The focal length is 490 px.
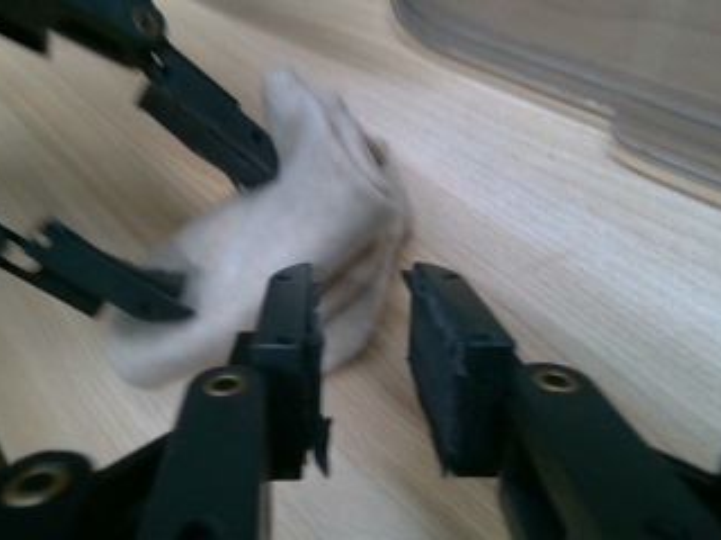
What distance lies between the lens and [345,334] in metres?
0.13

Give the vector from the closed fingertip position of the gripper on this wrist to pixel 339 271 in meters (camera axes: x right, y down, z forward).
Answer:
(-0.005, -0.008, -0.003)

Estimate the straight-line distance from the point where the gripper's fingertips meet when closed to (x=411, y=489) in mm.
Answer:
47

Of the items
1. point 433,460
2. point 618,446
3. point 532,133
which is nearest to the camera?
point 618,446

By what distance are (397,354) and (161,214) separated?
101 millimetres

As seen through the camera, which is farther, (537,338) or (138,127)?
(138,127)

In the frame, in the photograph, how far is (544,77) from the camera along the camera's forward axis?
15.2 centimetres

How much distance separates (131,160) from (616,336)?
0.18 meters

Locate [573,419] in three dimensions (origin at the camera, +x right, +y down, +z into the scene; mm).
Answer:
(26, 18, 61)

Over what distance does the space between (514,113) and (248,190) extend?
0.271 ft

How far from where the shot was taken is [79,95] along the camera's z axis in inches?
8.35

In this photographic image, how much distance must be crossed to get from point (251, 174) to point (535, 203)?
0.08m

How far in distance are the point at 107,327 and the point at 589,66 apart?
174 millimetres

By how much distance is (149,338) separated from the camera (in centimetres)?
13.6

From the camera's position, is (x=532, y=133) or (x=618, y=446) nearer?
(x=618, y=446)

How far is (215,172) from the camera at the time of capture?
17.3 cm

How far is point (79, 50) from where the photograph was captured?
0.736 ft

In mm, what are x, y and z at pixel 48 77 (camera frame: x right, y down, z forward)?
(-151, -94, 224)

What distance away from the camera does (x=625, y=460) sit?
0.181 feet

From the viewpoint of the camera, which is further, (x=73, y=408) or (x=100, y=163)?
(x=100, y=163)

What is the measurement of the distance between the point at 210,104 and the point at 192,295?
0.05 metres

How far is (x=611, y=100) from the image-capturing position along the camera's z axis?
5.66 inches

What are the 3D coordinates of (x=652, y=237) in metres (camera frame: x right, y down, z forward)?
(0.072, -0.008, 0.128)

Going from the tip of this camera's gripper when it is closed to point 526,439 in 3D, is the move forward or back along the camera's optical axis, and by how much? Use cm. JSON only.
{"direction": "back", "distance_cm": 5.0}

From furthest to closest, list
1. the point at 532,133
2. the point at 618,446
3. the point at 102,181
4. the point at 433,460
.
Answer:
the point at 102,181, the point at 532,133, the point at 433,460, the point at 618,446

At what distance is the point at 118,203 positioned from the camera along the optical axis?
0.18 metres

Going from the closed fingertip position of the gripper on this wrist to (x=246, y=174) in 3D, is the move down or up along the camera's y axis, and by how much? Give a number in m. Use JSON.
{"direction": "up", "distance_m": 0.034}
